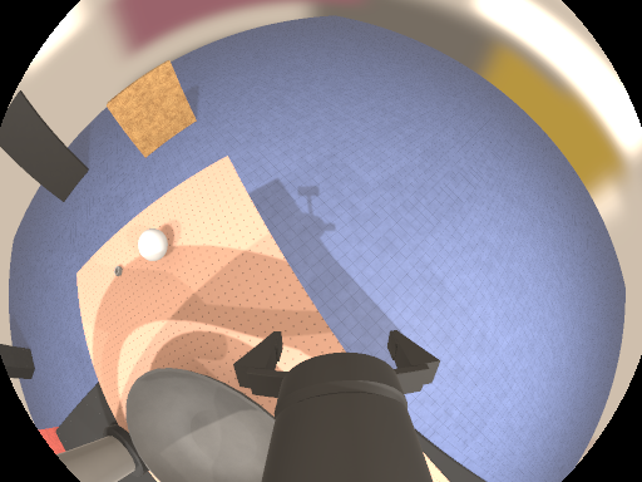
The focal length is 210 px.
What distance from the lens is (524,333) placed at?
75.7 centimetres

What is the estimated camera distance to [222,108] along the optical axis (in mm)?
1313

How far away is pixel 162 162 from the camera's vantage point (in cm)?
111.5

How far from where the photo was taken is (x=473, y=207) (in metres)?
1.037

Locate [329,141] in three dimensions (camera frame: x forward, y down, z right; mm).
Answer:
(1164, -592, 48)

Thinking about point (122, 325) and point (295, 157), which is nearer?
point (122, 325)

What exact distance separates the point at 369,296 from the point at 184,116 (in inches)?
67.25

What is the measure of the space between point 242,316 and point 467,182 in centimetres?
143.9

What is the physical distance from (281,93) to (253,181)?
91.1cm

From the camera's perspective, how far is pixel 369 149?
3.767 feet

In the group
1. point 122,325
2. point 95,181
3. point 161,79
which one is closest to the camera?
point 122,325

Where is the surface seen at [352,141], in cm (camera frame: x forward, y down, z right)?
(117.1, -60.0, 19.3)

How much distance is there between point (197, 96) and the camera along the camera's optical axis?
1427mm

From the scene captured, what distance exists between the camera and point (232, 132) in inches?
47.08

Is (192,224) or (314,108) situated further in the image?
(314,108)

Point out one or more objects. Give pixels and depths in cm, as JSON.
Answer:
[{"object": "bowl", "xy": [199, 426], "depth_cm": 14.3}, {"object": "ball", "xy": [152, 244], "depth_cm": 18.6}]

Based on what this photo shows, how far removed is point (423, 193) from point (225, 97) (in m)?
1.708

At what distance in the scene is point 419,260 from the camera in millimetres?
913
